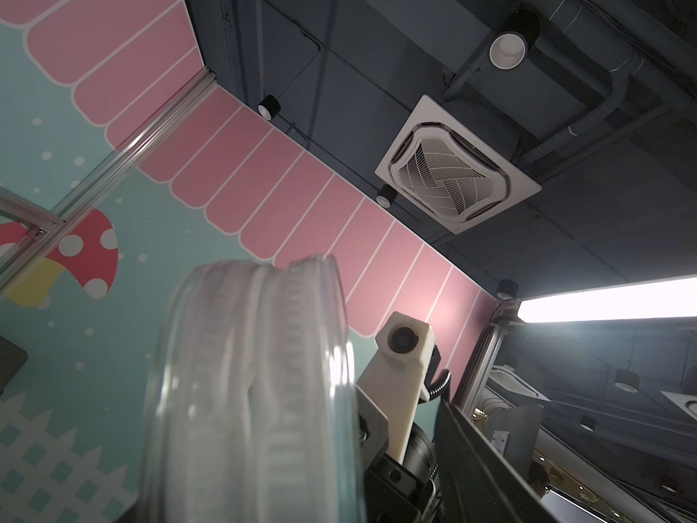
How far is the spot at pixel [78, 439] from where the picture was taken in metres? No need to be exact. 0.56 meters
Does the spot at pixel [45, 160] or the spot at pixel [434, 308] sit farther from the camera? the spot at pixel [434, 308]
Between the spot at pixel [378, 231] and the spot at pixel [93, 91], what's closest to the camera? the spot at pixel [93, 91]
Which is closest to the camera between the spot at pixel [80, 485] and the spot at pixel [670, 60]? the spot at pixel [80, 485]
